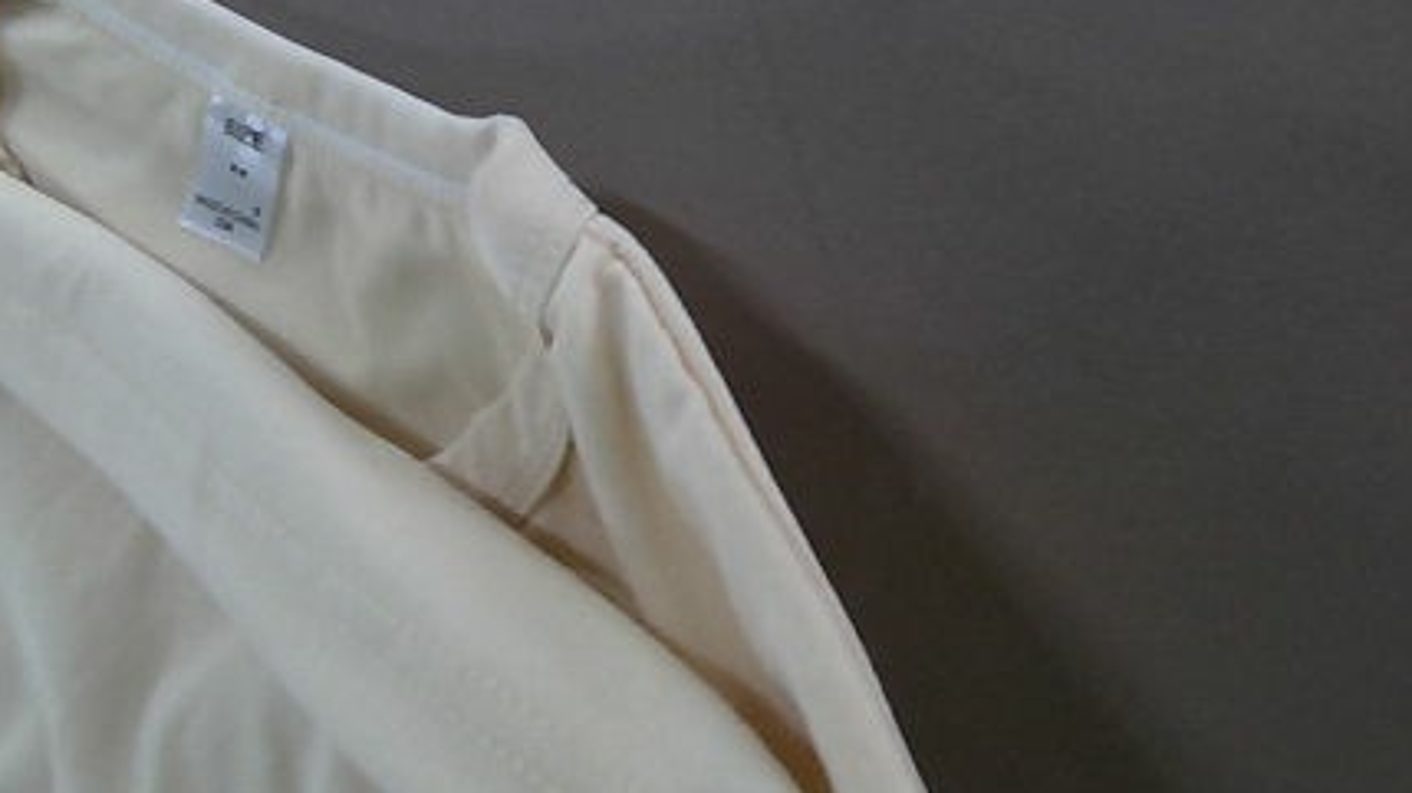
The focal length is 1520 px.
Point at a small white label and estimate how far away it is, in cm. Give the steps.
Pixel: (241, 172)
Opposite edges: (221, 244), (255, 113)
Span in the image = √((255 − 221)² + (244 − 113)²) = 135 px
Real span ≈ 2.4 cm
Depth = focal length × real span ÷ span in the image = 1520 × 2.4 ÷ 135 = 27.0 cm
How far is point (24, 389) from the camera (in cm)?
28.1
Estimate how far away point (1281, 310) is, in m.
0.22
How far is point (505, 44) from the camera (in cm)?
26.7
